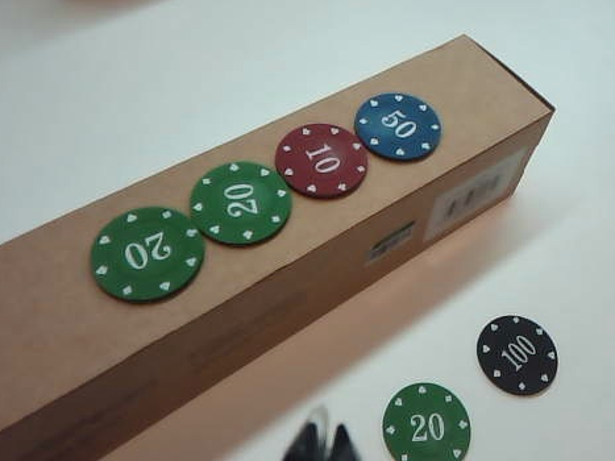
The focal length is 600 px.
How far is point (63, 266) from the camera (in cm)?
21.3
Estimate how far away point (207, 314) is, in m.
0.212
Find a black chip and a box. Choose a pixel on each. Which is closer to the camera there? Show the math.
Black chip: pixel (518, 353), depth ~ 28.7 cm
Box: pixel (63, 369), depth ~ 19.3 cm
Compare the depths: 19.3 < 28.7
Closer: box
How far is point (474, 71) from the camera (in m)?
0.295
